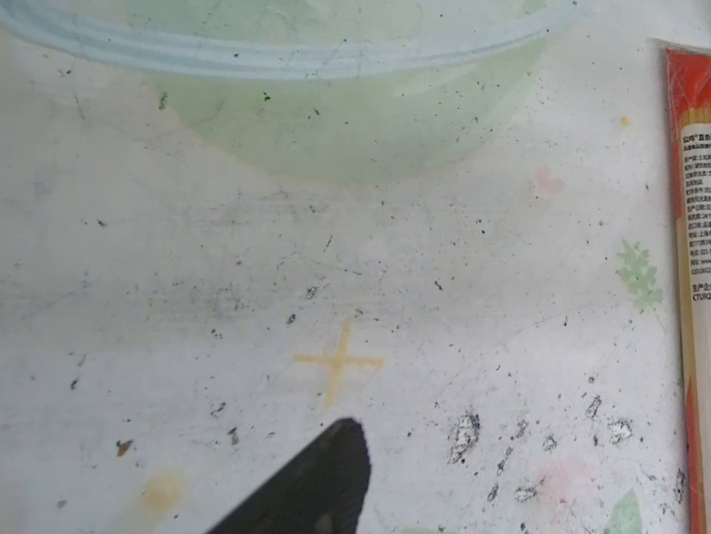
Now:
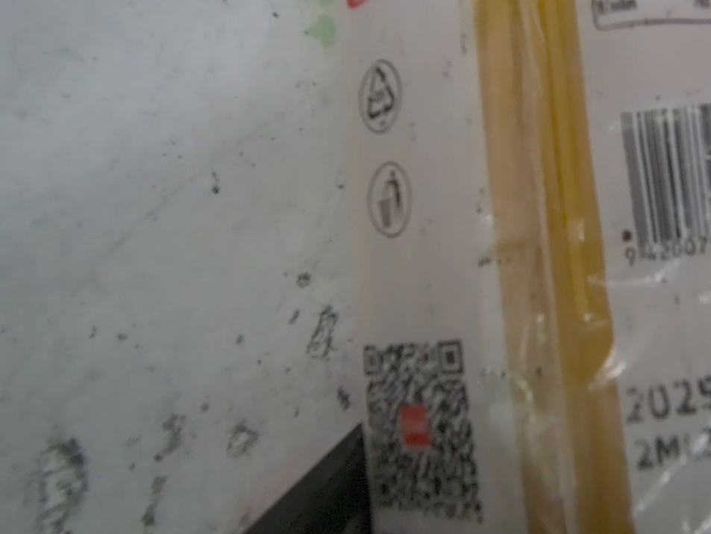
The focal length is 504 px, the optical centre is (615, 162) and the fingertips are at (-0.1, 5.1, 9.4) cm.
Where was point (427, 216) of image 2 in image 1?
out of view
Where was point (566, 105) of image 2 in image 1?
out of view
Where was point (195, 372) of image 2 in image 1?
[537, 404]
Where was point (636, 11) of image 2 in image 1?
out of view
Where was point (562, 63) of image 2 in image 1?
out of view
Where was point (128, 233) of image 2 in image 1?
[524, 328]
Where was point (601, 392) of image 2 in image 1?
out of view
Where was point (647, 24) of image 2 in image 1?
out of view
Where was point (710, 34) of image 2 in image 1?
out of view
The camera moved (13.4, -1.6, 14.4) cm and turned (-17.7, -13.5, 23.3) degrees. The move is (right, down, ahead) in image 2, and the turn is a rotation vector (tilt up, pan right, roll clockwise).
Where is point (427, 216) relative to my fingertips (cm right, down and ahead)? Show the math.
Same point in image 1: out of view, so can't triangulate
Depth ~ 7.6 cm
Right of the camera = (x - centre x) * depth / focal length = (427 - 615) * 7.6 / 504 = -2.8 cm
Down from the camera = (y - centre y) * depth / focal length = (216 - 162) * 7.6 / 504 = 0.8 cm
From the fingertips = (right, down, depth) - fingertips = (-2.8, 0.8, 7.6) - (-0.1, 5.1, 9.4) = (-2.7, -4.3, -1.8) cm
Between the fingers? no
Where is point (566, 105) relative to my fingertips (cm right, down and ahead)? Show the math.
Same point in image 1: out of view, so can't triangulate
Depth ~ 7.5 cm
Right of the camera = (x - centre x) * depth / focal length = (566 - 615) * 7.5 / 504 = -0.7 cm
Down from the camera = (y - centre y) * depth / focal length = (105 - 162) * 7.5 / 504 = -0.8 cm
From the fingertips = (right, down, depth) - fingertips = (-0.7, -0.8, 7.5) - (-0.1, 5.1, 9.4) = (-0.6, -5.9, -1.9) cm
Between the fingers? no
